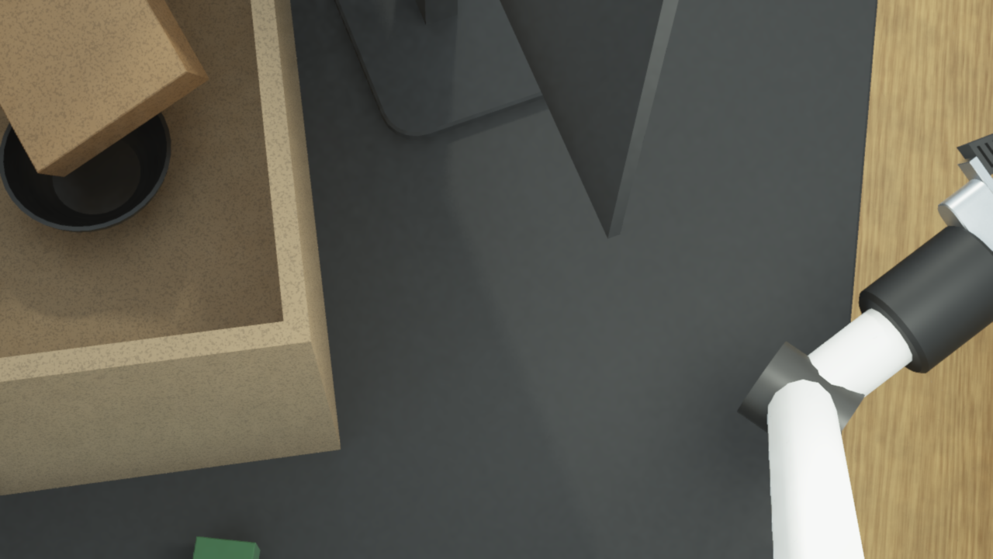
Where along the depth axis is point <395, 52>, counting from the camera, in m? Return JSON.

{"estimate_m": 1.115}

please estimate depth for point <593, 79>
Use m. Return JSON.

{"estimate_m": 0.834}

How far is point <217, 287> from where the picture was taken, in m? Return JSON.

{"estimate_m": 1.054}

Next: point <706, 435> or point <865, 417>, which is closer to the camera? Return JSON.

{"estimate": "point <706, 435>"}

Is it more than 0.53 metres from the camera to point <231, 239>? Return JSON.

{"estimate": true}

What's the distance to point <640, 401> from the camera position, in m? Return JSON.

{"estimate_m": 1.034}

